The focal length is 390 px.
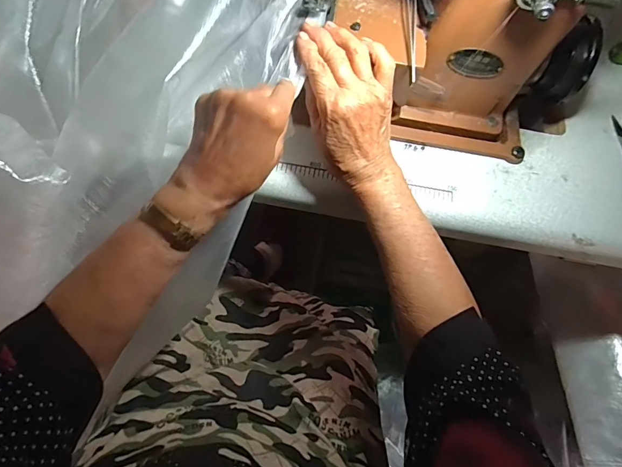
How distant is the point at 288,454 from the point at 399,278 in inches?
8.93

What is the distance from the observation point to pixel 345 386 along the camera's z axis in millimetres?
561

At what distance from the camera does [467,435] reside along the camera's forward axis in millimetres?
284

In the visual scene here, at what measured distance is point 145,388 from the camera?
1.680 ft

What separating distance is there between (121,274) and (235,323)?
407mm

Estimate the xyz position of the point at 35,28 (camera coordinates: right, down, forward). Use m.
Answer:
(-0.263, -0.195, 0.345)

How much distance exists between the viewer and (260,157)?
0.966 ft

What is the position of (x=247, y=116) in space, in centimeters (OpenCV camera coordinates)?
(-4.8, -8.9, 28.4)

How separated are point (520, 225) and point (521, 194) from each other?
0.036 metres

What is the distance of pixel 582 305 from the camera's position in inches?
27.87

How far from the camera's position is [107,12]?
374 mm

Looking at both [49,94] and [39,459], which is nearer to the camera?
[39,459]

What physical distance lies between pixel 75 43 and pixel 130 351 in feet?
1.029

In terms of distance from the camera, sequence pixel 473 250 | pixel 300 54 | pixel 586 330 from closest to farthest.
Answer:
pixel 300 54
pixel 586 330
pixel 473 250

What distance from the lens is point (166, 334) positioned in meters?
0.442

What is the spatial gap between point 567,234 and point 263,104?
1.163 ft

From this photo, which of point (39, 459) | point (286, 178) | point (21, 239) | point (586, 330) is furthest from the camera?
point (586, 330)

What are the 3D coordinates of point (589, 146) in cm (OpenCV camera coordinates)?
(33.2, -10.5, 46.0)

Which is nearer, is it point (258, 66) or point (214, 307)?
point (258, 66)

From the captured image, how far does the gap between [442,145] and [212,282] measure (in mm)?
305

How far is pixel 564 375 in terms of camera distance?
2.072 ft

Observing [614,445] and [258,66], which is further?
[614,445]

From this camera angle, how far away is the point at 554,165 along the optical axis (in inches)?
17.62
